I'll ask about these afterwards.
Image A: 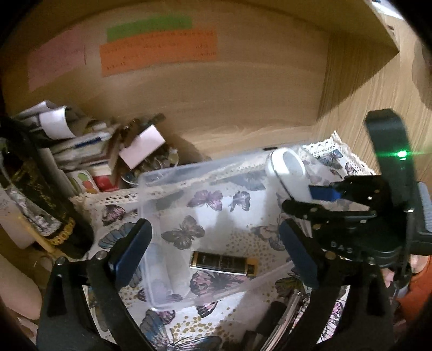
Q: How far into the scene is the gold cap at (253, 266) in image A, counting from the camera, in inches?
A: 6.6 inches
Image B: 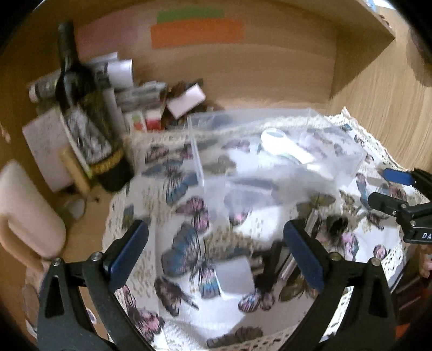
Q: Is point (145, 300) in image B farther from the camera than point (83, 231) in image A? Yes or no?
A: no
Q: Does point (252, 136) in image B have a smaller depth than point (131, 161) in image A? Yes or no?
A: no
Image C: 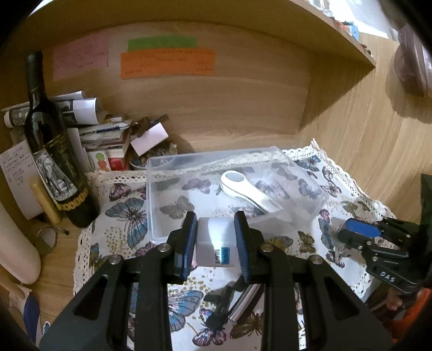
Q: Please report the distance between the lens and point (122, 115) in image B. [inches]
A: 9.1 inches
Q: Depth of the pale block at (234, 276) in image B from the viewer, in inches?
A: 4.8 inches
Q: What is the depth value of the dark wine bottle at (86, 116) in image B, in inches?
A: 6.1 inches
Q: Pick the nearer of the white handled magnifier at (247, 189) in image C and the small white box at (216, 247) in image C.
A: the small white box
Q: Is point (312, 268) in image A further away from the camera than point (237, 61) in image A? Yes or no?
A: no
